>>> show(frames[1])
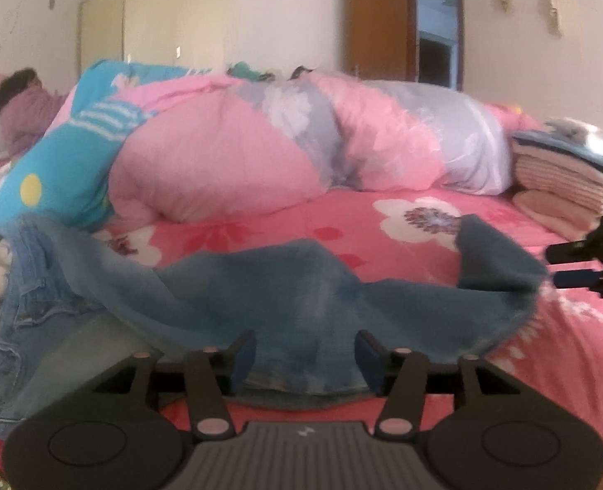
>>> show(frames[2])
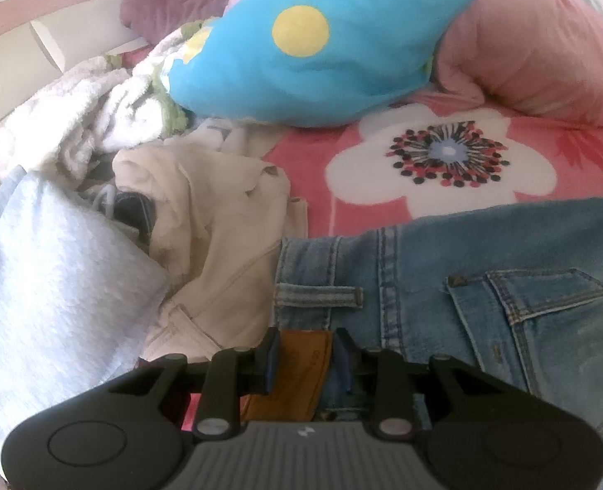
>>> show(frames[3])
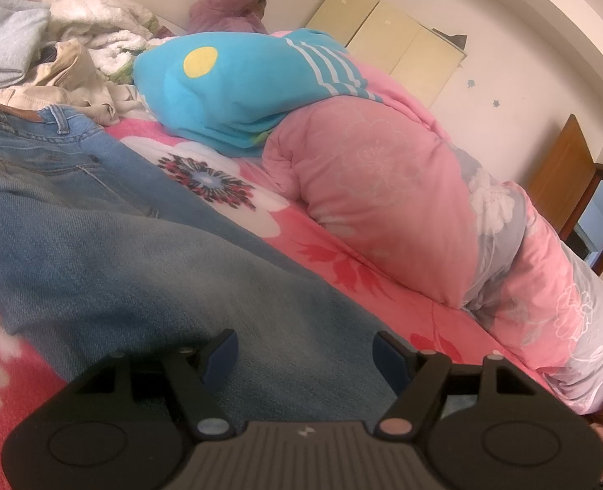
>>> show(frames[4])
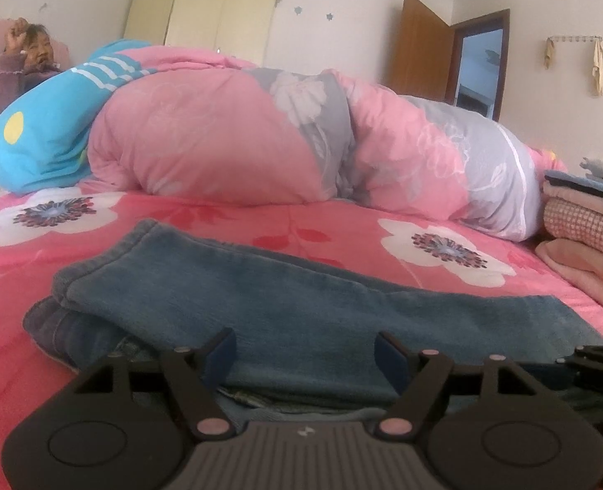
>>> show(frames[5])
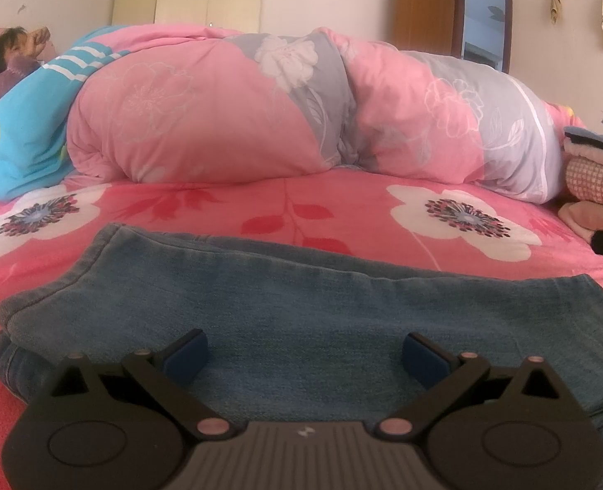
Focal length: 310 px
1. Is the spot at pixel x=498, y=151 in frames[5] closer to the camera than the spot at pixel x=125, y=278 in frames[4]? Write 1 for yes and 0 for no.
0
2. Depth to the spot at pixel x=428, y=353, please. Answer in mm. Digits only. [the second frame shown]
135
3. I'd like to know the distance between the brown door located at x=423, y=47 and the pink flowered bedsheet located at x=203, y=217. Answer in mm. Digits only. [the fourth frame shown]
2476
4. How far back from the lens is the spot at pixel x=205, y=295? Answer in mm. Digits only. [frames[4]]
189
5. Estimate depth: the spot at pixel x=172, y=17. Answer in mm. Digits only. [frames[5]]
1454
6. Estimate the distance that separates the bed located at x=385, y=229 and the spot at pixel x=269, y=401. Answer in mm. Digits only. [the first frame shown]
383
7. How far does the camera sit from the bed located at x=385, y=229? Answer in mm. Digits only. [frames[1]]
526
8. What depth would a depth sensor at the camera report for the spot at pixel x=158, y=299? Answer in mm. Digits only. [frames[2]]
157
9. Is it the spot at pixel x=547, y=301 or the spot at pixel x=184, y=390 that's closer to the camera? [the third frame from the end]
spot at pixel x=184, y=390
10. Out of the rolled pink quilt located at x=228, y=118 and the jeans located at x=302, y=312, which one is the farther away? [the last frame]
rolled pink quilt
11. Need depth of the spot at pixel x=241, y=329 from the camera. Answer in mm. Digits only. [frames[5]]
153
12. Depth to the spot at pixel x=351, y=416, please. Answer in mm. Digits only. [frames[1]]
210
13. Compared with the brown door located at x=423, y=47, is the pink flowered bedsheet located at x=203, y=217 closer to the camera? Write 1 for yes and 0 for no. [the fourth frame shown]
1
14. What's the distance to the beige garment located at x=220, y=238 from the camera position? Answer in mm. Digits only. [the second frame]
199
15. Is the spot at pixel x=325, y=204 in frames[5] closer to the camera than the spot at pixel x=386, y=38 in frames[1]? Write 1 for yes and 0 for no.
1
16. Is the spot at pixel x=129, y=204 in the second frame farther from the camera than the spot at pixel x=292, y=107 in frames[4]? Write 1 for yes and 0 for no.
0
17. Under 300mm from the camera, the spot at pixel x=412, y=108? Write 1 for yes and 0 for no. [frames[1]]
0
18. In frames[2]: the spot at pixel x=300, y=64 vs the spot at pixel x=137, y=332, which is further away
spot at pixel x=300, y=64
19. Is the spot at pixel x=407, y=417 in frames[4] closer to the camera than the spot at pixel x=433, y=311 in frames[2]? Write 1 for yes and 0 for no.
1
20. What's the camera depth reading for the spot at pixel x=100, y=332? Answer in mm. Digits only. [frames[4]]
125
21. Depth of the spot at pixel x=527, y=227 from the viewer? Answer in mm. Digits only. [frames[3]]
427
